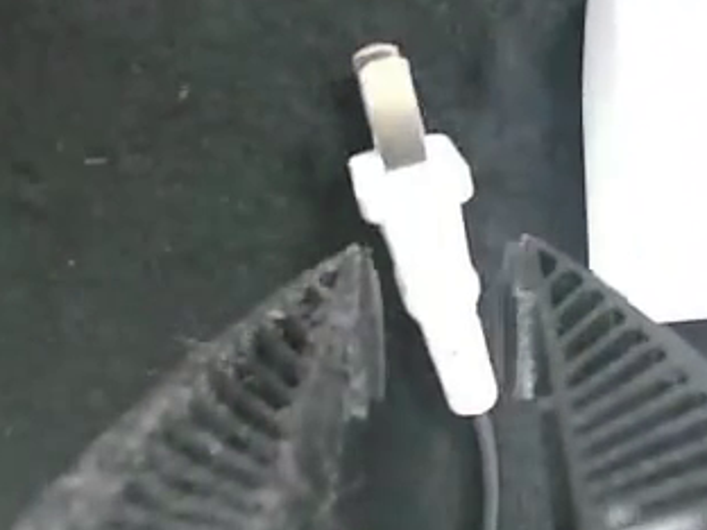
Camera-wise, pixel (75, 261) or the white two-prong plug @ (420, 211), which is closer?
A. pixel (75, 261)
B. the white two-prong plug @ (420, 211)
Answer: B
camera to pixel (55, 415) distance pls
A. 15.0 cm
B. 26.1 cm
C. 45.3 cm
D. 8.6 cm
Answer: A
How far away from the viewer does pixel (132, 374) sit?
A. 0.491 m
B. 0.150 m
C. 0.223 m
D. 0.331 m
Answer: B
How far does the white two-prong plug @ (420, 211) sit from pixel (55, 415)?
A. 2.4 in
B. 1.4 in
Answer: A
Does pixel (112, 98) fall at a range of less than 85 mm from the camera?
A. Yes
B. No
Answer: B
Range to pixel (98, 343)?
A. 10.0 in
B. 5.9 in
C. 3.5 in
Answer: B
